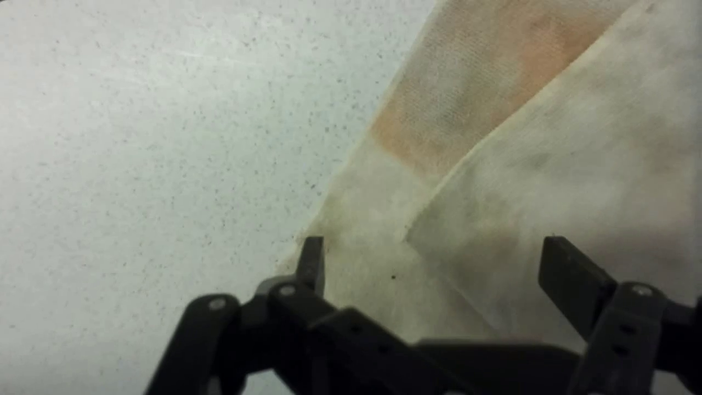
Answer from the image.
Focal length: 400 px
From where this photo was taken, how far away is pixel <131, 216>? Measure in m. Just the number.
Answer: 0.281
In terms of distance to the camera, which is greater: pixel <356, 86> or pixel <30, 213>?
Answer: pixel <30, 213>
Give the depth of pixel <649, 157> relative to the camera. Measure in m. Just the number.
Answer: 0.205
Tell me: pixel <550, 62> or pixel <159, 168>, which is nearer the camera?
Answer: pixel <550, 62>
How much is the distance from pixel <30, 213> to pixel <550, 62>? Measure in m. Just the number.
Answer: 0.363
